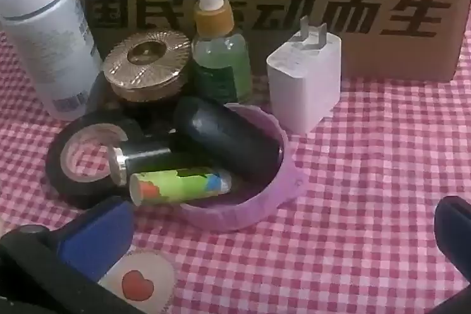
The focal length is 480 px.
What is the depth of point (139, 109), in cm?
27.6
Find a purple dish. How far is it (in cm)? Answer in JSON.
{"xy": [250, 193], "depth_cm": 23.8}
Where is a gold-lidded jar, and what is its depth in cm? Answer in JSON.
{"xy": [148, 62], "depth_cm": 27.3}
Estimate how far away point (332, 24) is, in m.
0.281
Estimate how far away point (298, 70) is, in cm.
25.4
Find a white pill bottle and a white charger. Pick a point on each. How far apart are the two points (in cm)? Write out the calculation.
White pill bottle: at (47, 35), depth ≈ 25.4 cm
White charger: at (303, 80), depth ≈ 25.2 cm
Offset in the image plane ≈ 15.3 cm
Depth offset = 25.4 - 25.2 = 0.2 cm
Distance = √(offset in the image plane² + depth offset²) = √(15.3² + 0.2²) = 15.3 cm
